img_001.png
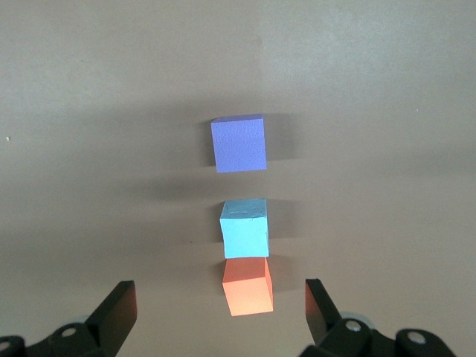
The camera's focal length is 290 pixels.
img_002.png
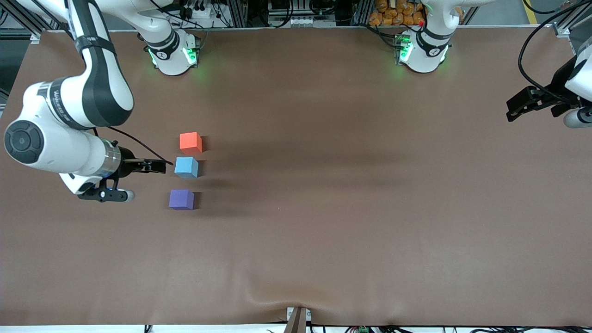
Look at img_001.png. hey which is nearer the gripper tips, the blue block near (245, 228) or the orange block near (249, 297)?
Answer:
The blue block
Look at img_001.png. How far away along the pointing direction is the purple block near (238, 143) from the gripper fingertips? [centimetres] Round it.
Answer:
Roughly 18 centimeters
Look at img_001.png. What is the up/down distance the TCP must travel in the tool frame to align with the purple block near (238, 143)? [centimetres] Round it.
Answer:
Up 8 centimeters
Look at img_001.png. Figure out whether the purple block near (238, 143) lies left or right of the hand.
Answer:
Right
